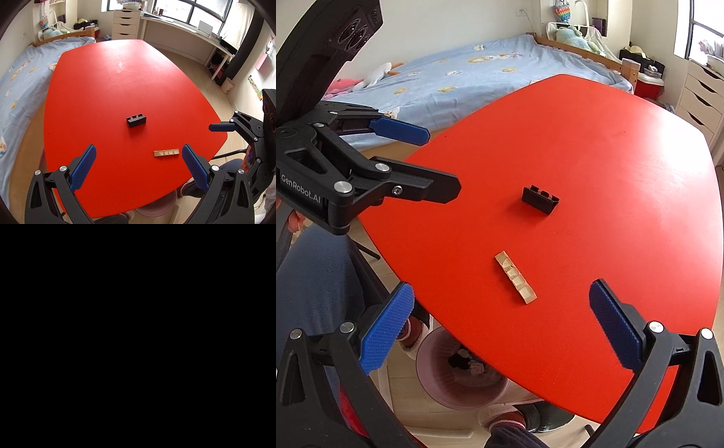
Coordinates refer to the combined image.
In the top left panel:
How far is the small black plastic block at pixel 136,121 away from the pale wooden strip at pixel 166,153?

9.6 centimeters.

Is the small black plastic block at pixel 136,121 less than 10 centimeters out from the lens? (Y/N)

N.

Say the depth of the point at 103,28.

142.4 centimeters.

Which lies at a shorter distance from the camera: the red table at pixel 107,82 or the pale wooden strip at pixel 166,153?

The pale wooden strip.

